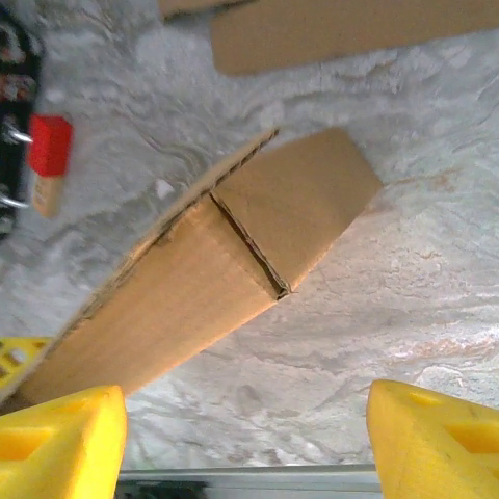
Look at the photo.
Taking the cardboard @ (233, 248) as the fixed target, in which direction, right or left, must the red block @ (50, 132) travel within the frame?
Right.
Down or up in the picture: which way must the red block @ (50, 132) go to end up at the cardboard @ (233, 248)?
Down.
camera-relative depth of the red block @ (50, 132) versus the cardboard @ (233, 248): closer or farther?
Farther.
